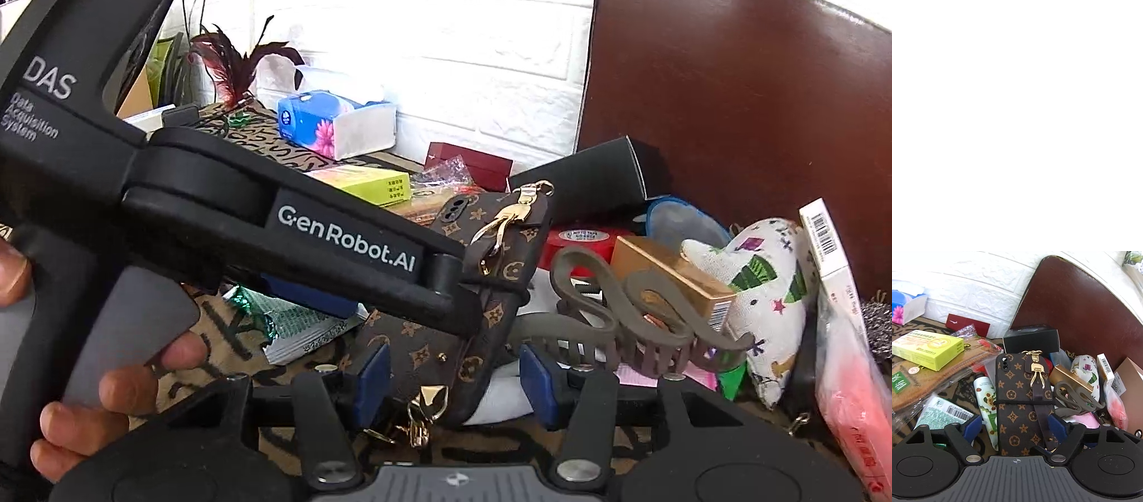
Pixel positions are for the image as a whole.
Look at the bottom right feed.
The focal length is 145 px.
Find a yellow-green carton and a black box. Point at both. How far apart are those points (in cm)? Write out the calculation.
Yellow-green carton: pixel (926, 349), depth ≈ 16.2 cm
Black box: pixel (1031, 340), depth ≈ 24.9 cm
Gap in the image plane ≈ 14.9 cm
Depth gap = 24.9 - 16.2 = 8.7 cm
Total distance = sqrt(gap in the image plane^2 + depth gap^2) = sqrt(14.9^2 + 8.7^2) = 17.3 cm
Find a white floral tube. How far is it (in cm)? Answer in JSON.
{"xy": [986, 403], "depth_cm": 18.3}
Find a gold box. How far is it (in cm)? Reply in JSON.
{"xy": [1070, 376], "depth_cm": 23.6}
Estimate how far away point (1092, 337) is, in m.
0.334
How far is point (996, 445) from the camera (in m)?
0.158
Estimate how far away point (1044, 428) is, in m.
0.150
